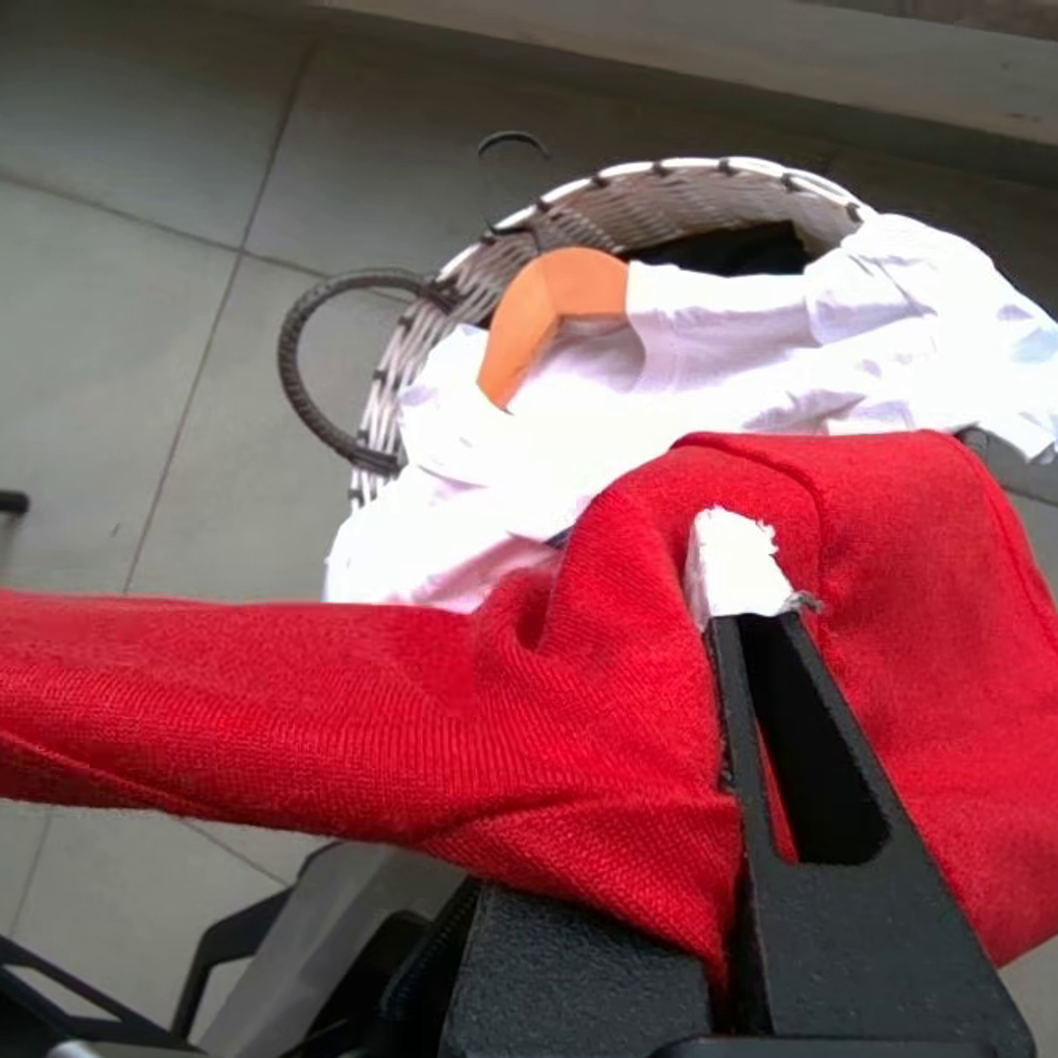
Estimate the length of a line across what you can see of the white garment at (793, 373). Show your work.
Physical size ≈ 38.9 cm
Edges: (397, 477), (1040, 309)
Apparent size = √((1040 - 397)² + (477 - 309)²) = 665 px
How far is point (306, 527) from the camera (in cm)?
111.7
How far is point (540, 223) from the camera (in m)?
0.648
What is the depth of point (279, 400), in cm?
114.3
